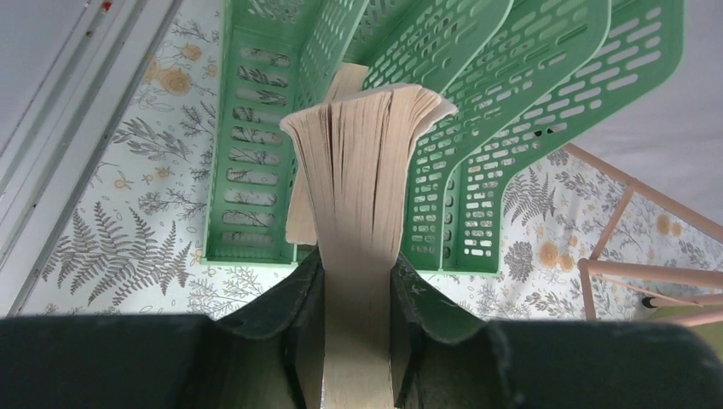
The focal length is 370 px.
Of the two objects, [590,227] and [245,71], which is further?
[590,227]

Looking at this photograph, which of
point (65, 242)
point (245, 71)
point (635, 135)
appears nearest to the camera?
point (65, 242)

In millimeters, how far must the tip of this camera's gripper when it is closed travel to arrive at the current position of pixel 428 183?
306

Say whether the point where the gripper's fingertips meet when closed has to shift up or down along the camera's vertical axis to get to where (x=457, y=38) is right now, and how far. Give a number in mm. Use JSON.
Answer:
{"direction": "up", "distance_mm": 143}

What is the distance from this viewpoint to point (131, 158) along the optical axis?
380 mm

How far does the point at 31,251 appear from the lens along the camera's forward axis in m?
0.35

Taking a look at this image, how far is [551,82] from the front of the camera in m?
0.28

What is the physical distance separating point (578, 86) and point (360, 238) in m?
0.34

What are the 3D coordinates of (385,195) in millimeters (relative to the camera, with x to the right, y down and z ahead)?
(7, -4, 112)

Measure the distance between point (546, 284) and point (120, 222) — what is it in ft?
1.91

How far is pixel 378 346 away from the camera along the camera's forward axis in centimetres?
12.5

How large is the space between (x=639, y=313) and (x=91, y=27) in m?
0.91

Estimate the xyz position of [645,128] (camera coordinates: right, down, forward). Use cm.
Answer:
(37.7, -10.7, 48.4)

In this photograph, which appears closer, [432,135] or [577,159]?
[432,135]

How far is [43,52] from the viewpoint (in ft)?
1.16

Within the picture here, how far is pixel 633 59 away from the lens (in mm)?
303

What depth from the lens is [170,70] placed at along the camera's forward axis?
0.40 m

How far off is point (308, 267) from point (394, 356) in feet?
0.12

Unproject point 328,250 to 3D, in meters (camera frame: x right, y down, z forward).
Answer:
(-0.011, 0.014, 0.117)

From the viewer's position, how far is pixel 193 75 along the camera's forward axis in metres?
0.40

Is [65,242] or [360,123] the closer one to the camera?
[360,123]

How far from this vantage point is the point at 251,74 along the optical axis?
42.2 centimetres

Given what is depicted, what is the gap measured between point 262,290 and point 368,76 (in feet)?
0.92

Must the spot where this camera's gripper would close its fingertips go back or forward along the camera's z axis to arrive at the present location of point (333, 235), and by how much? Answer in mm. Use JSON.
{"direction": "back", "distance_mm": 34}

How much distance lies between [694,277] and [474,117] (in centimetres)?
32.1

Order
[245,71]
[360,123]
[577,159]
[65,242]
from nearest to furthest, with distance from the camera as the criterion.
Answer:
1. [360,123]
2. [65,242]
3. [245,71]
4. [577,159]

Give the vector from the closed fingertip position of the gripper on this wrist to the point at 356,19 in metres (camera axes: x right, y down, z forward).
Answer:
(-0.002, -0.140, 0.085)
